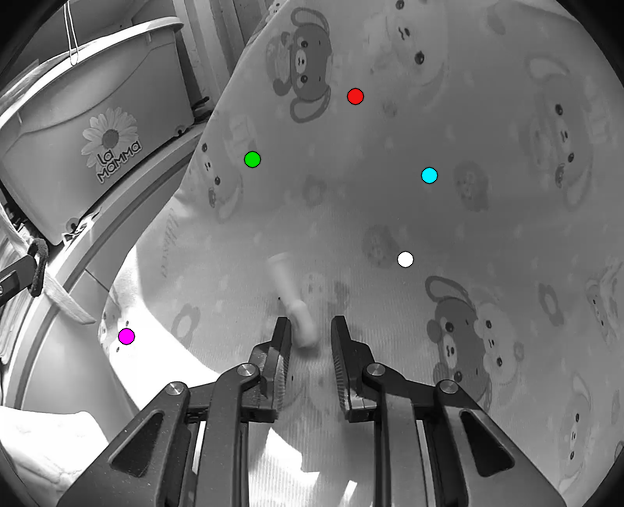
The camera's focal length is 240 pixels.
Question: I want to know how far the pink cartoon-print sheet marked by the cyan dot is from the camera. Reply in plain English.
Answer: The distance between the lens and the pink cartoon-print sheet marked by the cyan dot is 134 mm.

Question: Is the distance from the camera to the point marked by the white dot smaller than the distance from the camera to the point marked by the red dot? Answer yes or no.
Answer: no

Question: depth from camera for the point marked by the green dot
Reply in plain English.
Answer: Measured from the camera, the point marked by the green dot is 166 mm away.

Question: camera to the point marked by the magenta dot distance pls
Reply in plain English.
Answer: In this image, the depth of the point marked by the magenta dot is roughly 145 mm.

